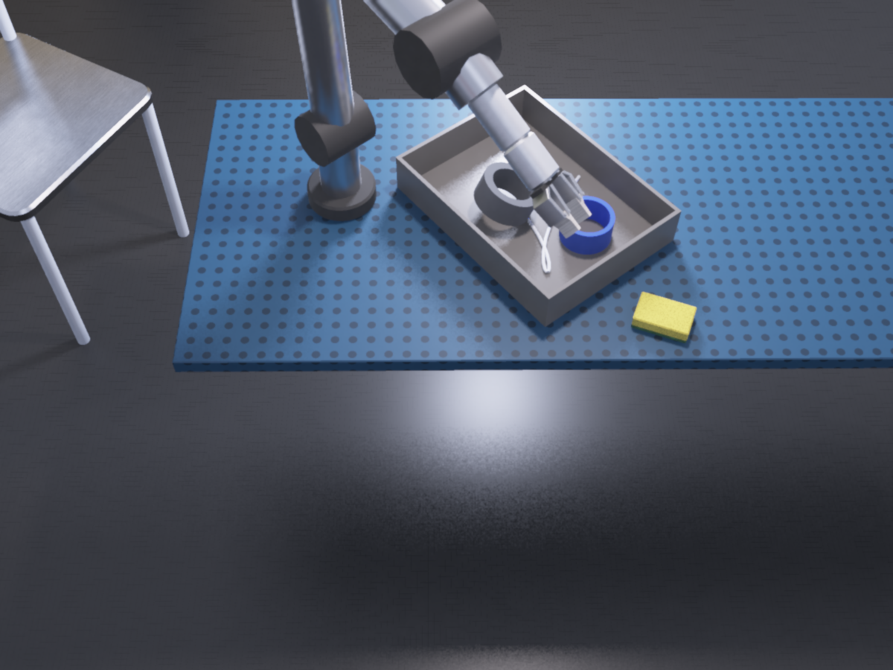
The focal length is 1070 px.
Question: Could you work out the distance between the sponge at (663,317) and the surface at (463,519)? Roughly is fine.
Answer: approx 0.7 metres

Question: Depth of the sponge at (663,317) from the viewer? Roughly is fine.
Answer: The depth is 1.7 metres.

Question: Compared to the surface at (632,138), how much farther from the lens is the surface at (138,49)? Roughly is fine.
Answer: Just about 1.1 metres.

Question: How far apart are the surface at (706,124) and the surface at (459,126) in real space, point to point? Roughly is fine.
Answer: Roughly 0.5 metres in a straight line.

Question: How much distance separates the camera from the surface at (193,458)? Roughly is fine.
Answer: Depth: 2.3 metres.

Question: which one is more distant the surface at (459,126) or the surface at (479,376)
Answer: Looks like the surface at (479,376).

